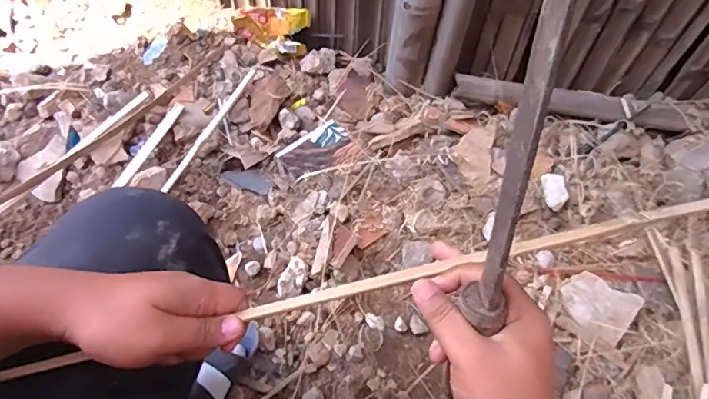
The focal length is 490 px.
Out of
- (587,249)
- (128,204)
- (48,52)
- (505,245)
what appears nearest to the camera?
(505,245)

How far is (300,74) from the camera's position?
36.85 inches

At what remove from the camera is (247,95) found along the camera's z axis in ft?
2.97

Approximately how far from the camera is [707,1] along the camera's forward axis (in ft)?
2.47

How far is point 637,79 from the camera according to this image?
893mm

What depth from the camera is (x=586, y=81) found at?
0.91 m

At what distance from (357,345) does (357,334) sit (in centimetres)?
1.7

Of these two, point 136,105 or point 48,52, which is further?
point 48,52

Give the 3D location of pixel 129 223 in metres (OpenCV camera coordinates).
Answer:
(-0.196, 0.020, 0.415)

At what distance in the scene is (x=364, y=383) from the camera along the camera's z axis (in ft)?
2.50

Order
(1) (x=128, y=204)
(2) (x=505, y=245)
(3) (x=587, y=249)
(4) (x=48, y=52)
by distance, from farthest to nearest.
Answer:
(4) (x=48, y=52)
(3) (x=587, y=249)
(1) (x=128, y=204)
(2) (x=505, y=245)

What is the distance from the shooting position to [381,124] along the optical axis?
0.90m

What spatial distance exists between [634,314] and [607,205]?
18.3cm

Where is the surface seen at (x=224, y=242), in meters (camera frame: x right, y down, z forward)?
(-0.232, 0.076, 0.855)

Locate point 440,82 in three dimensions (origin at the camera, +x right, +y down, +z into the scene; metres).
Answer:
(0.158, -0.218, 0.904)

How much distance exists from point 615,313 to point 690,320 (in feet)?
0.36

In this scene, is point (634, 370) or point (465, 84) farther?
point (465, 84)

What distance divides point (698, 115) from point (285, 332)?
2.668 feet

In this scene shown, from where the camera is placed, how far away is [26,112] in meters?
0.91

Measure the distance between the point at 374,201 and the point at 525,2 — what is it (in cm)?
41.0

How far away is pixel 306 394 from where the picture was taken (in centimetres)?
74.5

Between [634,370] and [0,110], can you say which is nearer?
[634,370]

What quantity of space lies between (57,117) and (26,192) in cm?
15.3
